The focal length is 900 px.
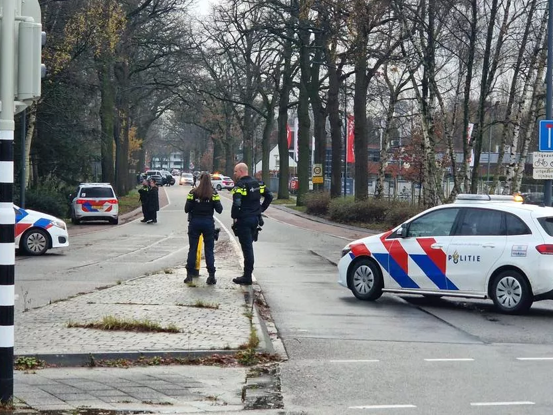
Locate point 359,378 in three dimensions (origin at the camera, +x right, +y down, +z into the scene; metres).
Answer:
(0.75, 1.54, 8.17)

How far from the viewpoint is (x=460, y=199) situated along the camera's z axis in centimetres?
1379

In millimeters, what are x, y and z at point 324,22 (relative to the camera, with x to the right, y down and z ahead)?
(1982, -7616, 37053)

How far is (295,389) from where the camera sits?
7669mm

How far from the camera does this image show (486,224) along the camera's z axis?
43.3 feet

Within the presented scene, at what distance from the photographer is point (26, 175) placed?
3816cm

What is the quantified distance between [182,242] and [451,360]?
18797 mm

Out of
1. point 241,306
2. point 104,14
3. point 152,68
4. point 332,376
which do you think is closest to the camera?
point 332,376

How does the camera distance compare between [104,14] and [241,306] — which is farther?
[104,14]

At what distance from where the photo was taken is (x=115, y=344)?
8935 millimetres

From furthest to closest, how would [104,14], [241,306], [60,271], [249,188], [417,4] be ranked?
[104,14] → [417,4] → [60,271] → [249,188] → [241,306]

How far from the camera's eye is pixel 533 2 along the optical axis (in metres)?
27.5

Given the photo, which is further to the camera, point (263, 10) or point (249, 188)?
point (263, 10)

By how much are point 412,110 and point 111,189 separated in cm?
1993

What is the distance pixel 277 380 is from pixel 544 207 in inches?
268

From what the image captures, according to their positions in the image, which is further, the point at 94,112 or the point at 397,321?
the point at 94,112

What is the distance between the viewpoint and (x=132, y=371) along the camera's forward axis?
813cm

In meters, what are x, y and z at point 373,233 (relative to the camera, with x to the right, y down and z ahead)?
(3.51, 0.92, 32.57)

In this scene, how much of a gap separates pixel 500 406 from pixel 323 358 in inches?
90.4

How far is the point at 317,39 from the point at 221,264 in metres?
27.5

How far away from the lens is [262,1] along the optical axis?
4192 cm

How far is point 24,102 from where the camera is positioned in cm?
644

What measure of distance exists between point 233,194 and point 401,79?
2807cm
